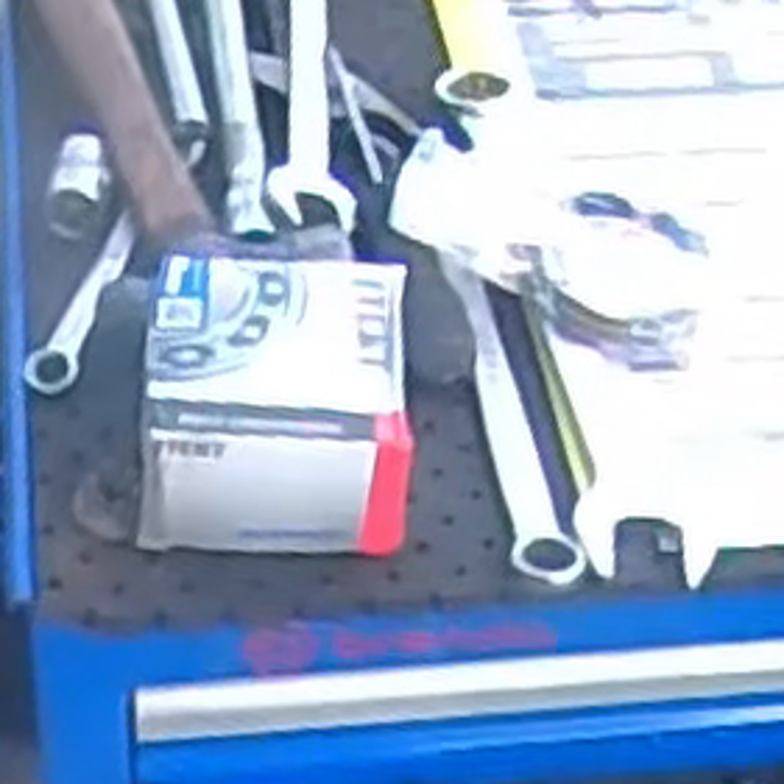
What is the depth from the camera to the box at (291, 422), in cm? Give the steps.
Edges: (274, 258), (274, 553)
Actual size parallel to the image plane ≈ 9.9 cm
Size in the image = 553 - 258 = 295 px
Focal length ≈ 1980 px
Distance = focal length · actual size / size in the image = 1980 · 9.9 / 295 = 66.4 cm
